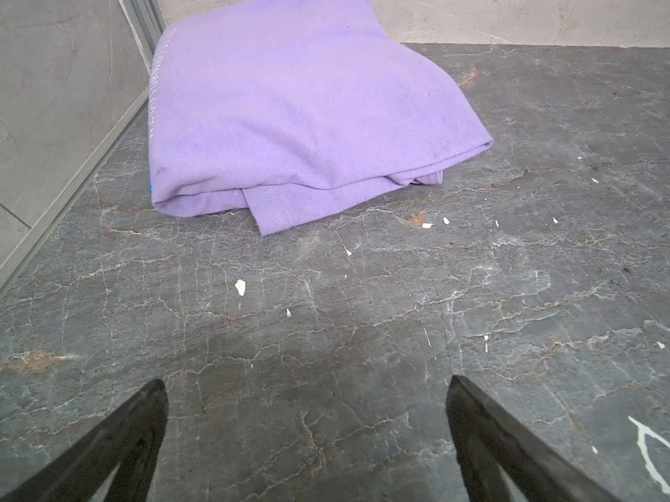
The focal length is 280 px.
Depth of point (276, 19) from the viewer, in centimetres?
27.0
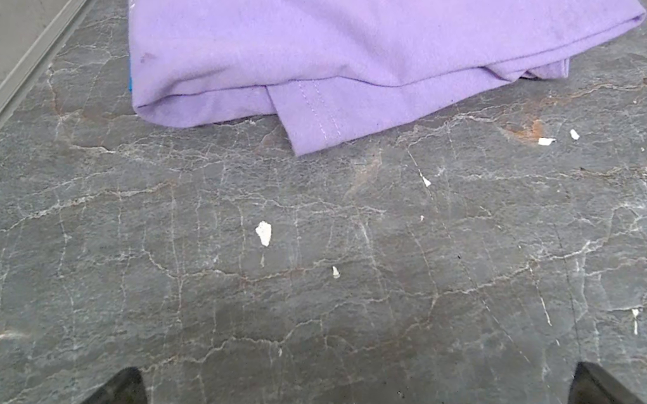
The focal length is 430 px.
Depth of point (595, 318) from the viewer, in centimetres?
14.5
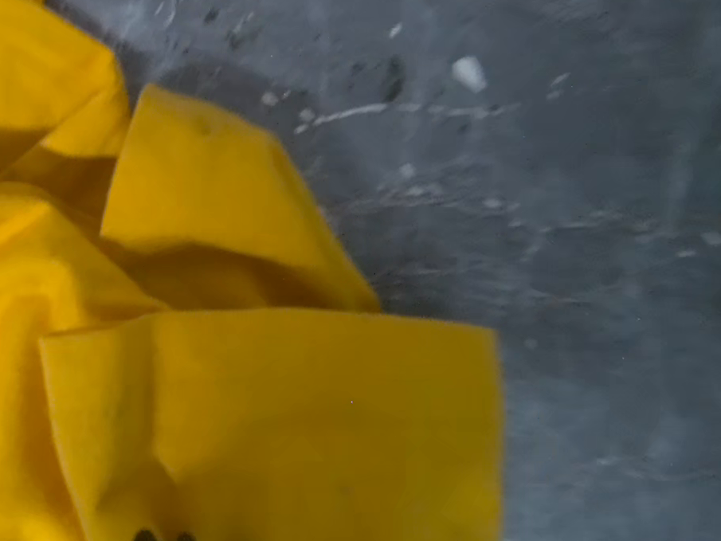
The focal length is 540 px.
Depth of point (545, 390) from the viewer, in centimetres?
17.0
